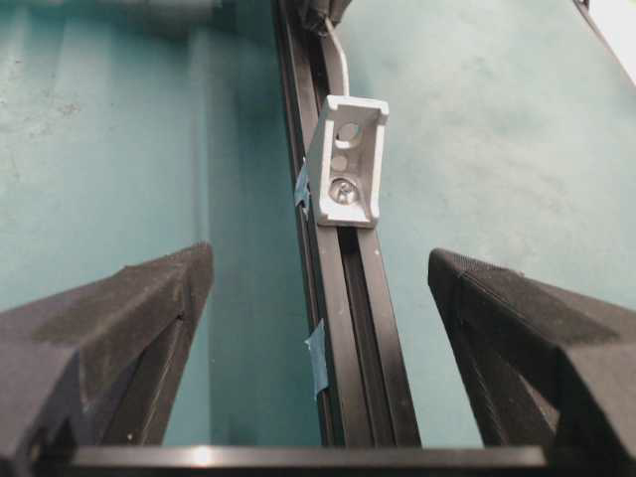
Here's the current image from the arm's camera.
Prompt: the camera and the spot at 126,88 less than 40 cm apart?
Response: yes

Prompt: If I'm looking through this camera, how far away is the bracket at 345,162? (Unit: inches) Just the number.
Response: 7.7

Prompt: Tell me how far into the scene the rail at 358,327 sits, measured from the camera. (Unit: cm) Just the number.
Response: 17.4

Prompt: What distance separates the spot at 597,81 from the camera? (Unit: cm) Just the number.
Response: 35.1

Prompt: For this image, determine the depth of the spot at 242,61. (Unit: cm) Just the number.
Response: 28.9

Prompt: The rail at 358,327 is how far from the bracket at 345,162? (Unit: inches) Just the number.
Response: 2.1

